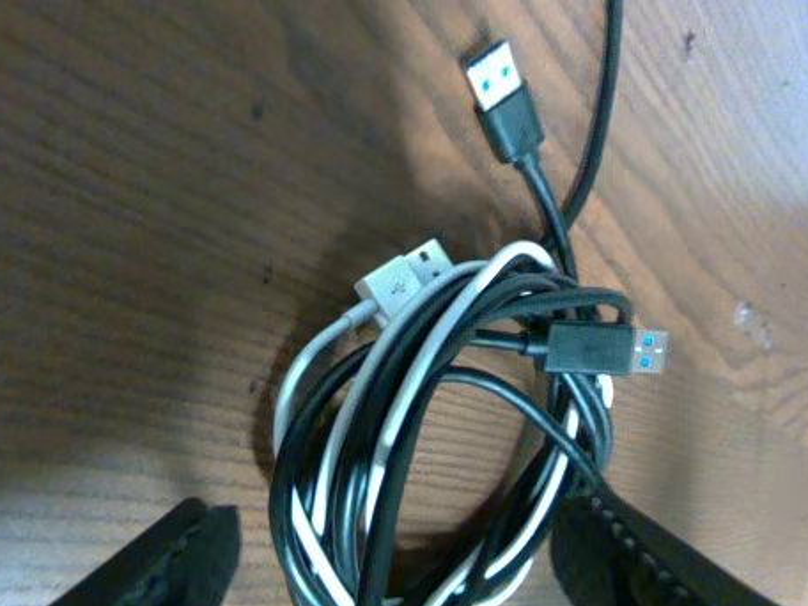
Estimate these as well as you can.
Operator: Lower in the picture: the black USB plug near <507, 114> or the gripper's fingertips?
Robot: The gripper's fingertips are lower in the picture.
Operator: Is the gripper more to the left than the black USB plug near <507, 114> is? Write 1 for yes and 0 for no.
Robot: 1
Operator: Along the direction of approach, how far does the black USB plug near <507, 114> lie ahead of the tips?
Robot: The black USB plug near <507, 114> is 9.0 centimetres ahead.
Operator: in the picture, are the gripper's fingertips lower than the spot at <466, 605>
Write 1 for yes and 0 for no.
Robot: 0.
